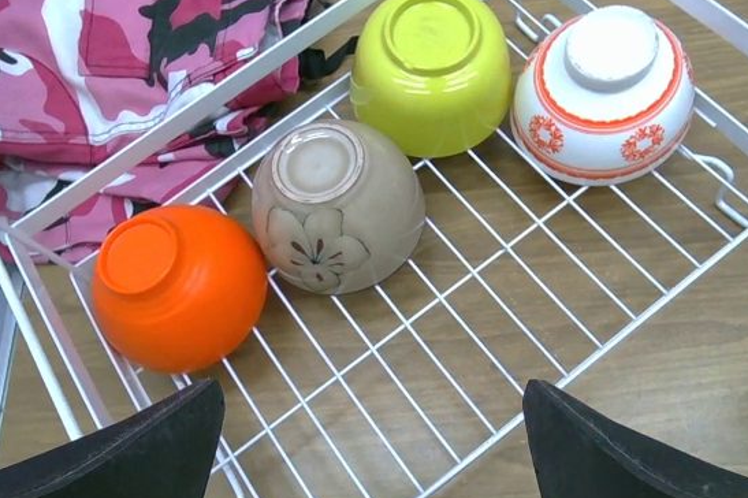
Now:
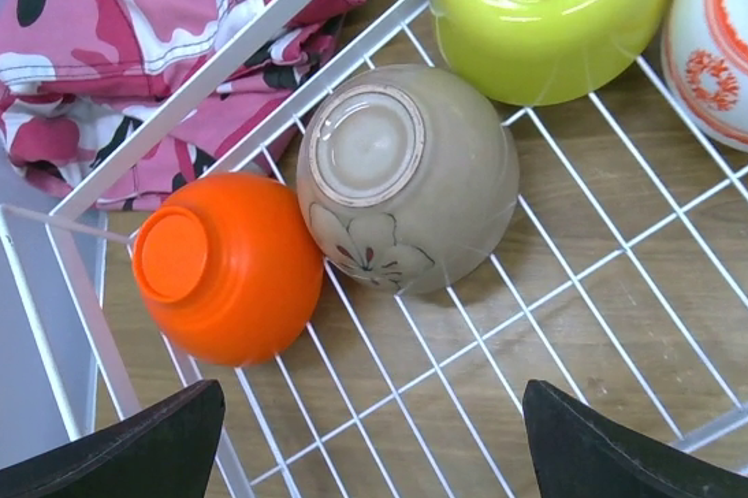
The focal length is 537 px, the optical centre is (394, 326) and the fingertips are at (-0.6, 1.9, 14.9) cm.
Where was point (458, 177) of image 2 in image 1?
[388, 188]
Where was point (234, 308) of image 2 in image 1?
[193, 303]
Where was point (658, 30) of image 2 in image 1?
[507, 113]
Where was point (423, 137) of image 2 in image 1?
[362, 155]
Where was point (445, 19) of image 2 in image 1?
[365, 94]
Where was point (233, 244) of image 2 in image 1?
[196, 248]
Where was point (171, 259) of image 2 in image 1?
[138, 258]
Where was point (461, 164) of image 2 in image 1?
[389, 180]
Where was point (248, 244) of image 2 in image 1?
[209, 250]
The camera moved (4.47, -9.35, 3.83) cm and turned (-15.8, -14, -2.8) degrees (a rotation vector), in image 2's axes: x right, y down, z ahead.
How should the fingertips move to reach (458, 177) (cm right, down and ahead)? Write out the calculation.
In image 1: (388, 188)
Lens distortion: small
With the camera's turn undone = (388, 188) rotated by (15.8, 14, 2.8) degrees = (542, 8)
Shift in y = 8 - 177 = -169 px
Pixels from centre = 8 - 326 = -318 px
Depth = (focal length * move down - pixels from centre * move ahead) / shift = (537 * (-9.35) - (-318) * 3.83) / (-169) = (-5020.95 - (-1217.94)) / (-169) = -3803.01 / (-169) = 22.5 cm
Right of the camera = (x - centre x) * depth / focal length = (458 - 394) * 22.5 / 537 = 2.7 cm
Down from the camera = (y - centre y) * depth / focal length = (177 - 326) * 22.5 / 537 = -6.2 cm
From the fingertips = (right, down, depth) - fingertips = (2.7, -6.2, 22.5) - (-0.6, 1.9, 14.9) = (3.3, -8.1, 7.6) cm
Would closing now pinch that exact spot? no
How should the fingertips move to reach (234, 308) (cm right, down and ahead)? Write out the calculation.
In image 1: (193, 303)
Lens distortion: small
With the camera's turn undone = (193, 303) rotated by (15.8, 14, 2.8) degrees = (332, 147)
Shift in y = 147 - 308 = -161 px
Pixels from centre = 147 - 326 = -179 px
Depth = (focal length * move down - pixels from centre * move ahead) / shift = (537 * (-9.35) - (-179) * 3.83) / (-161) = (-5020.95 - (-685.57)) / (-161) = -4335.38 / (-161) = 26.9 cm
Right of the camera = (x - centre x) * depth / focal length = (234 - 394) * 26.9 / 537 = -8.0 cm
Down from the camera = (y - centre y) * depth / focal length = (308 - 326) * 26.9 / 537 = -0.9 cm
From the fingertips = (right, down, depth) - fingertips = (-8.0, -0.9, 26.9) - (-0.6, 1.9, 14.9) = (-7.4, -2.8, 12.0) cm
Would closing now pinch that exact spot? no
